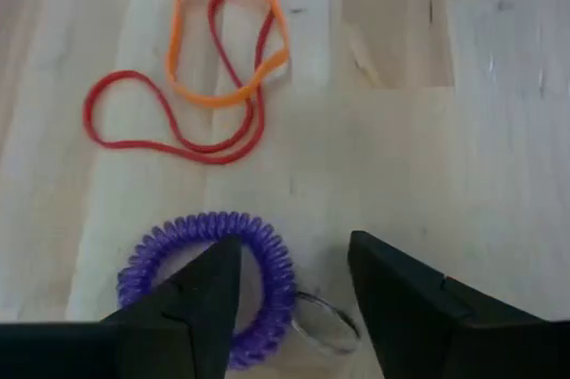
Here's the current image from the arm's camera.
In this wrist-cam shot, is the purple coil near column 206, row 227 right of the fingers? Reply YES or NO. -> NO
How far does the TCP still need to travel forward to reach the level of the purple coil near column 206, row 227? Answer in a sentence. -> To be level with the purple coil near column 206, row 227, the gripper must still advance 0.3 inches.
